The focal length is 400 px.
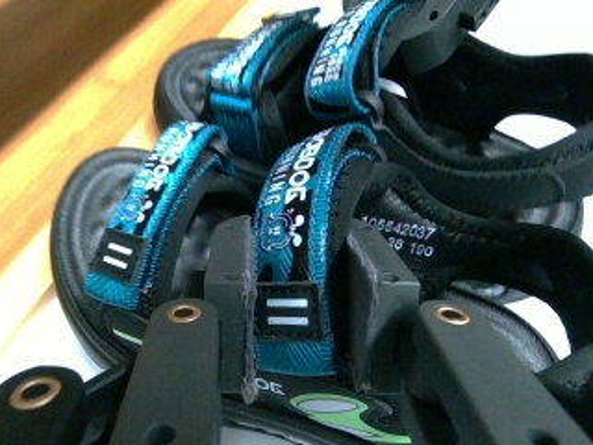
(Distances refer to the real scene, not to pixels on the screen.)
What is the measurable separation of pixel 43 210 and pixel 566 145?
0.200 m

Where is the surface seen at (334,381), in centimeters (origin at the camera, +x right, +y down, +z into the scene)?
(0.8, 3.3, 8.5)

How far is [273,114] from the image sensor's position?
15.1 cm

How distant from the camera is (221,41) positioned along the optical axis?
0.637ft

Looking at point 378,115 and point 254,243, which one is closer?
point 254,243

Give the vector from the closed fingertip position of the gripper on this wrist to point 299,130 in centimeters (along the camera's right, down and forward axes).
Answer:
(0.2, -4.2, 4.0)

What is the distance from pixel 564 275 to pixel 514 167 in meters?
0.044

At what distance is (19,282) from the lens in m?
0.154

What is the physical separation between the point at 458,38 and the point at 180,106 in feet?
0.365

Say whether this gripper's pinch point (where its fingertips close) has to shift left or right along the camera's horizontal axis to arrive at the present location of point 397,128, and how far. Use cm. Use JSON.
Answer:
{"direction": "right", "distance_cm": 3.4}

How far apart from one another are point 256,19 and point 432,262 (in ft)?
0.668

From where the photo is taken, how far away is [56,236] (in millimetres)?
136

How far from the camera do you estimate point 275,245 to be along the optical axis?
0.086 meters

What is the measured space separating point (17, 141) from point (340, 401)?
7.83 inches

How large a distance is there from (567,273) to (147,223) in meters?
0.104

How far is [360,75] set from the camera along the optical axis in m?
0.128

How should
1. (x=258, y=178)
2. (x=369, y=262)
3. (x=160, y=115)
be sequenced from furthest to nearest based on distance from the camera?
(x=160, y=115)
(x=258, y=178)
(x=369, y=262)

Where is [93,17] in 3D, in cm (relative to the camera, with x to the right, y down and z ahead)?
(-12.9, -13.1, 24.4)

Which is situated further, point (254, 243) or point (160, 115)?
point (160, 115)

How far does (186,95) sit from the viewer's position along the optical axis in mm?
177

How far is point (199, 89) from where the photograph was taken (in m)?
0.180

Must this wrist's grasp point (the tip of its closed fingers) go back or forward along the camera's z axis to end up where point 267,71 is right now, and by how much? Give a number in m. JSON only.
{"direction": "forward", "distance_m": 0.035}

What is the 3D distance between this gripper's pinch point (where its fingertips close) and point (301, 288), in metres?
0.034

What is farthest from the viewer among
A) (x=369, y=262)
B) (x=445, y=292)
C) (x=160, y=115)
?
(x=160, y=115)

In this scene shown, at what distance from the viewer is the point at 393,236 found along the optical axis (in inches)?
4.46

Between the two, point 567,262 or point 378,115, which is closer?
point 567,262

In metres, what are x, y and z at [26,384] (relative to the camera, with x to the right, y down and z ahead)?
(-0.037, 0.022, 0.051)
